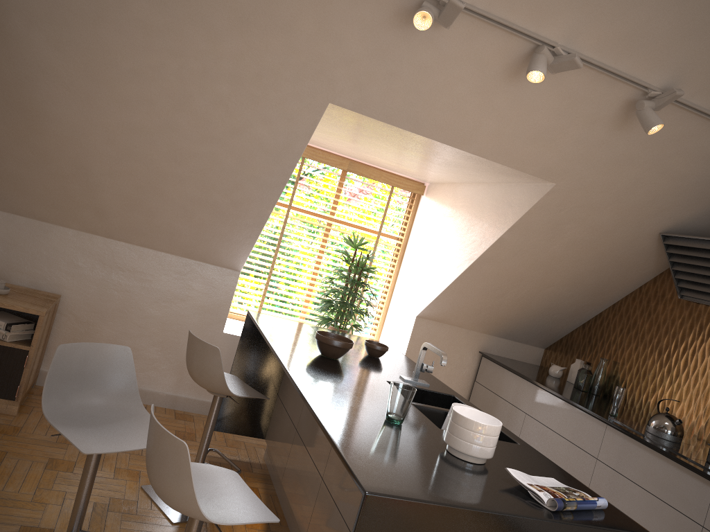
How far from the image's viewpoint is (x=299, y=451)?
3296 mm

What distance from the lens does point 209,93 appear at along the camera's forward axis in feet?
10.4

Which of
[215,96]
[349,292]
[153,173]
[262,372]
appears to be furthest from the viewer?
[349,292]

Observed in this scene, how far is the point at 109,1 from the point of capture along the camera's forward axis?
9.08 ft

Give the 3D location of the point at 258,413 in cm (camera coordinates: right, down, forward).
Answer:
(-63, 113, 400)

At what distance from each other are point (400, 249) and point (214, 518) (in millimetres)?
3764

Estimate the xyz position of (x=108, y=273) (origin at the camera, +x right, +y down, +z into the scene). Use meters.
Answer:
(-1.70, 0.23, 4.23)

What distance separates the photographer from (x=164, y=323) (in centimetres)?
437

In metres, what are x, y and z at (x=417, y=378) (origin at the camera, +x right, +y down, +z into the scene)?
(0.32, 0.72, 3.20)

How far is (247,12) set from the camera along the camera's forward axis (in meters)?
2.80

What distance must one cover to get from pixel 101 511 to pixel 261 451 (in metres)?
1.38

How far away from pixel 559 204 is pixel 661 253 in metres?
0.95

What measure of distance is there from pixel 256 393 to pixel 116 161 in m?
1.59

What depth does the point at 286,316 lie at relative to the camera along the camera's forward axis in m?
5.21

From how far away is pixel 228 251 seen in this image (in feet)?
14.1

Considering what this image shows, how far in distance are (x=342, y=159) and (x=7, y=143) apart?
2.52 m

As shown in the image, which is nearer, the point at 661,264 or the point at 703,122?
the point at 703,122

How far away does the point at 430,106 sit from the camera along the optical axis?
320 centimetres

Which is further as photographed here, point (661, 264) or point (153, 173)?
point (661, 264)

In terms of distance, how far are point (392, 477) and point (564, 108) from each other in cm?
220

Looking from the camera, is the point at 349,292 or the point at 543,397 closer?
the point at 543,397

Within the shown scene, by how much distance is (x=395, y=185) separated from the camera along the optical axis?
5.34 m

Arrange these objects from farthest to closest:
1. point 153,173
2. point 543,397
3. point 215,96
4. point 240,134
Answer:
point 543,397 > point 153,173 > point 240,134 > point 215,96
